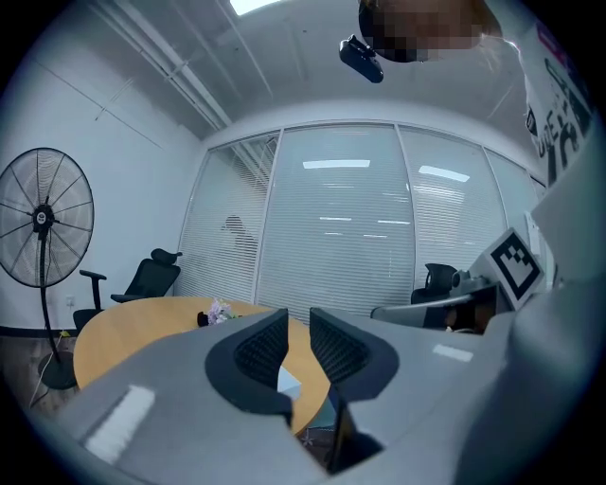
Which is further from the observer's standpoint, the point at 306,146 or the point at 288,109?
the point at 288,109

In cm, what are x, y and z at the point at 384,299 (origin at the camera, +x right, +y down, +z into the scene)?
(54.7, 38.4, 79.0)

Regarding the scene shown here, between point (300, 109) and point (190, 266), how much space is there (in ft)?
6.81

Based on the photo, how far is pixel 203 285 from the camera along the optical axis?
1153 mm

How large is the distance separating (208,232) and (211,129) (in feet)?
5.72

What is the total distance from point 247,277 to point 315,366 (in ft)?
2.68

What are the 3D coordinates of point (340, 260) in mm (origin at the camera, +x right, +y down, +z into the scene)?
(273, 135, 917)

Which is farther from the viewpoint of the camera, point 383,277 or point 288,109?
point 288,109

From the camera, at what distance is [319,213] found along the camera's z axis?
1013 mm

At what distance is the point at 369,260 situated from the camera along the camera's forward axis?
867mm

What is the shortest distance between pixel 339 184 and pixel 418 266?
80.1cm

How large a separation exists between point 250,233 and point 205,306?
623 millimetres

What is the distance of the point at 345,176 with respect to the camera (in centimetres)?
101.7

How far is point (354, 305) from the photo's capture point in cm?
83.3

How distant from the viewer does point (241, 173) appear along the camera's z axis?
4.225ft

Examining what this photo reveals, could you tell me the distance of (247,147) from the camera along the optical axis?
4.468 feet

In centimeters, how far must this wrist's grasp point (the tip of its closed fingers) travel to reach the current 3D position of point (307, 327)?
74.0

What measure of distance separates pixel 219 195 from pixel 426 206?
1.82 m

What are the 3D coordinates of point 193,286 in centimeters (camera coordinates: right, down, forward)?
(-104.2, 46.4, 118.4)

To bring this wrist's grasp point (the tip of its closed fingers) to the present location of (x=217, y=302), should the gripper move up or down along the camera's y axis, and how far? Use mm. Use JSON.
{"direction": "down", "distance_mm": 211}

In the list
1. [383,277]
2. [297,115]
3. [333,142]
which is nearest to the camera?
[383,277]

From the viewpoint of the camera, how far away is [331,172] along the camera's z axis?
1050 mm

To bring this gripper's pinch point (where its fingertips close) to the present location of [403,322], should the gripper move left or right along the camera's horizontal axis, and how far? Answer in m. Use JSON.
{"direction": "right", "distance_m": 0.095}

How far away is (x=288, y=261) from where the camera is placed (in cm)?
100.4

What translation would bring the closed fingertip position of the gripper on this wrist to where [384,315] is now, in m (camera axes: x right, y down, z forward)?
(0.084, 0.029, 0.019)

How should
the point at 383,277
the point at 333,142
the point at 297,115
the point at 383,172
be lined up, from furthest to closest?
the point at 297,115, the point at 333,142, the point at 383,172, the point at 383,277

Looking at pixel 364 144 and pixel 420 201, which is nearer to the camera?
pixel 420 201
